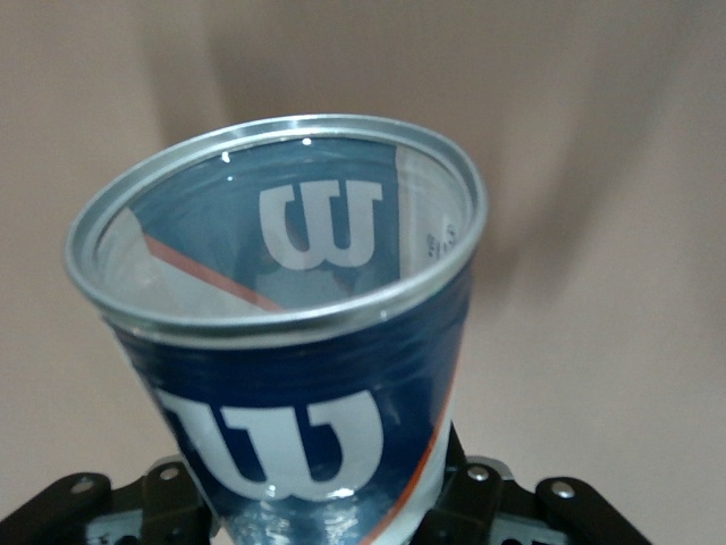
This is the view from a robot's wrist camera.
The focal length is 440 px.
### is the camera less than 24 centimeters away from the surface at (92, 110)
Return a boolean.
true

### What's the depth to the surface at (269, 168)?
12.7 centimeters.

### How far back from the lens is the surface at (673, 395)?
Approximately 18.0 centimeters.

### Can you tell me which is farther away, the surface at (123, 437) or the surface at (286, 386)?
That would be the surface at (123, 437).

